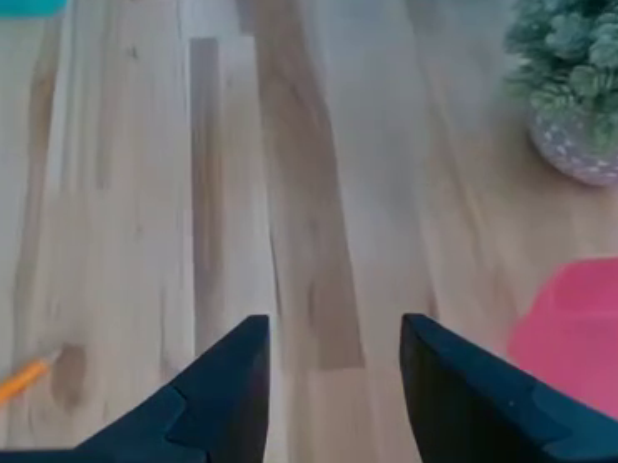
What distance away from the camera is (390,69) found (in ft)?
1.22

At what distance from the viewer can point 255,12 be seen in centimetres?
38.5

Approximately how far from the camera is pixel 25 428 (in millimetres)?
260

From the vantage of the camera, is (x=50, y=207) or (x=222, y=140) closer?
(x=50, y=207)

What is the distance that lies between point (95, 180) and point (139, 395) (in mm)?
132

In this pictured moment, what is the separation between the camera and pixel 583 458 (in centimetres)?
5.5

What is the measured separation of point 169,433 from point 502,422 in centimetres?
4.0

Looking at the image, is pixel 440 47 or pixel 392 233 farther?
pixel 440 47

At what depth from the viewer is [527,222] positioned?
326mm

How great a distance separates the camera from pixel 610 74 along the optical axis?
0.811 ft

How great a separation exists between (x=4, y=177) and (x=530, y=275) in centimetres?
31.5

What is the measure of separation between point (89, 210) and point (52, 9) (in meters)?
0.16

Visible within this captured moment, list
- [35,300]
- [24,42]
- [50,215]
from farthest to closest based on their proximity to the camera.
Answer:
[24,42] → [50,215] → [35,300]

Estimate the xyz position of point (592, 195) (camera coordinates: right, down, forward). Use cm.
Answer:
(17.2, -2.2, 33.6)

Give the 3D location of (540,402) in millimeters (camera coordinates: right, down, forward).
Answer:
(30, 22, 70)

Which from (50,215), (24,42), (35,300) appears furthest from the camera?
(24,42)

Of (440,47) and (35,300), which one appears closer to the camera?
(35,300)

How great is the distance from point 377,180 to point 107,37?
0.21 metres

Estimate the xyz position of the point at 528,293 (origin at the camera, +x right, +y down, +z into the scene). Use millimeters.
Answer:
(123, 35, 307)

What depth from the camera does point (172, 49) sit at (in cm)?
36.6

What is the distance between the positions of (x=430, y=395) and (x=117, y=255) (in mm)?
249

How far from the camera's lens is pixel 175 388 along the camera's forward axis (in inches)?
2.85

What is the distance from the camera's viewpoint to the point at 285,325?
291 millimetres
